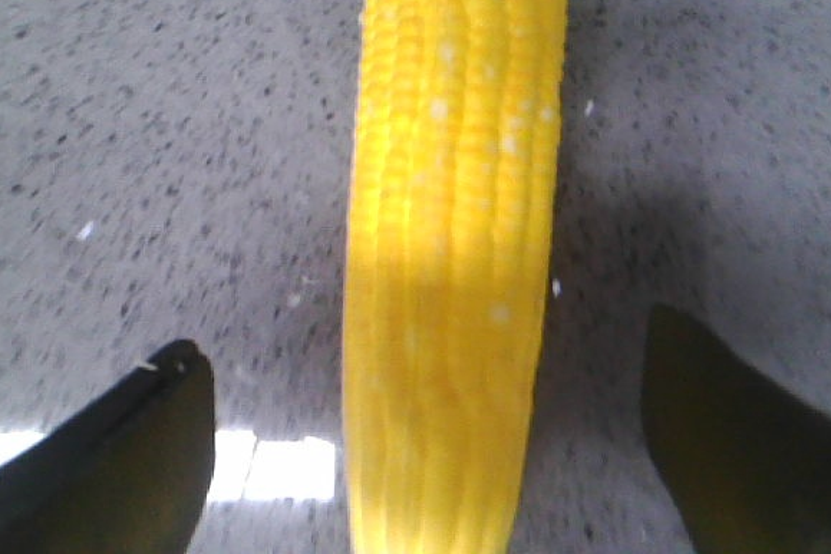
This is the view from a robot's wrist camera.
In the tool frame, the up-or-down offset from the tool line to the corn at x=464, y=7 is 5.4 cm up.
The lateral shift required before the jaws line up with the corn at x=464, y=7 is 0.6 cm right.
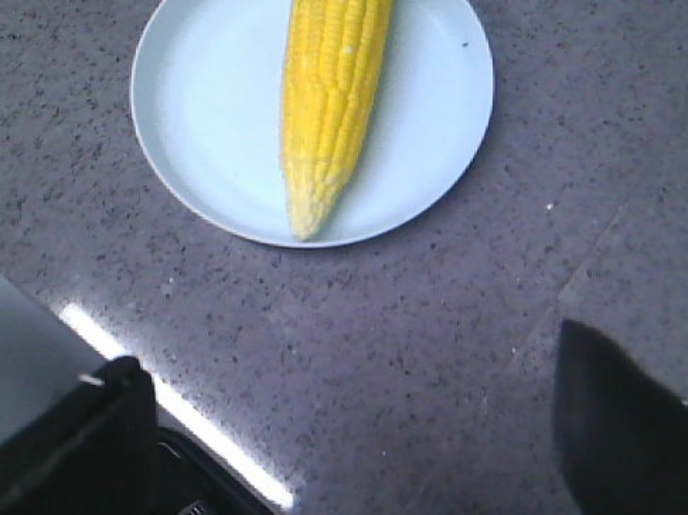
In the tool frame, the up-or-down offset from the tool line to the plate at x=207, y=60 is 1.3 cm up.
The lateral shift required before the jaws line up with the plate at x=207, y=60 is 8.2 cm left.
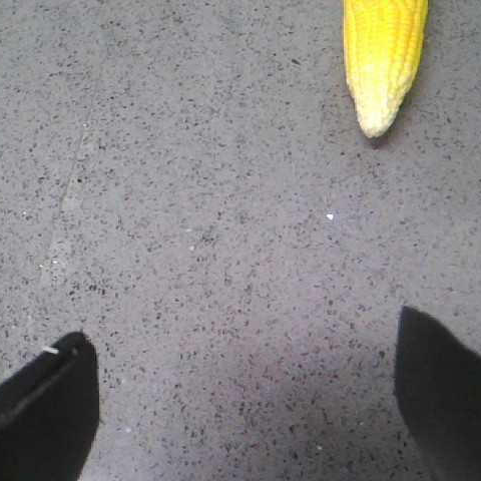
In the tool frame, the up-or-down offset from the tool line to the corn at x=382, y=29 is 7.8 cm up.
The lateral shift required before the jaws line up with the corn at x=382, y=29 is 7.4 cm right.
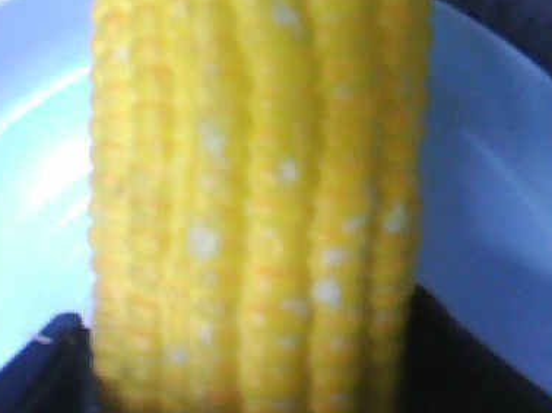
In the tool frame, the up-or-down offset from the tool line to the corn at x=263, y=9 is 5.7 cm up.
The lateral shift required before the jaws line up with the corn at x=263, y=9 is 0.1 cm right.
